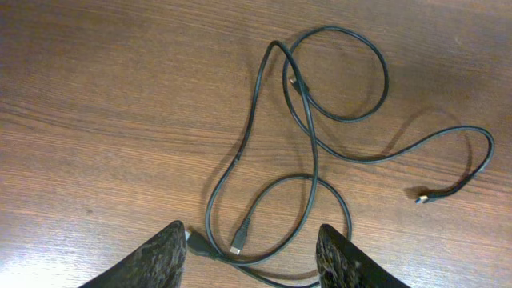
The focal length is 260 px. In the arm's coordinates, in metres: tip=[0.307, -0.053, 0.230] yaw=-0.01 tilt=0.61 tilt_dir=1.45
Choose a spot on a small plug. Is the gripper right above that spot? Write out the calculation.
Small plug: pixel (241, 235)
Where the gripper would land: (241, 199)
Error right in the picture: about 0.000 m
Error up in the picture: about -0.045 m
Picture right, in the arm's axes = (cos(yaw), sin(yaw)) = (cos(-0.01), sin(-0.01)) = (1.000, -0.010)
Picture up, in the arm's axes = (-sin(yaw), cos(yaw)) = (0.010, 1.000)
Move = error right * picture right + error up * picture up = 0.000 * (1.000, -0.010) + (-0.045) * (0.010, 1.000) = (0.000, -0.045) m
Goal = tip + move = (0.307, -0.053) + (0.000, -0.045) = (0.307, -0.098) m
Distance to move = sqrt(0.000^2 + (-0.045)^2) = 0.045 m
Lined up (within 0.02 m)? 0.045 >= 0.02, so no
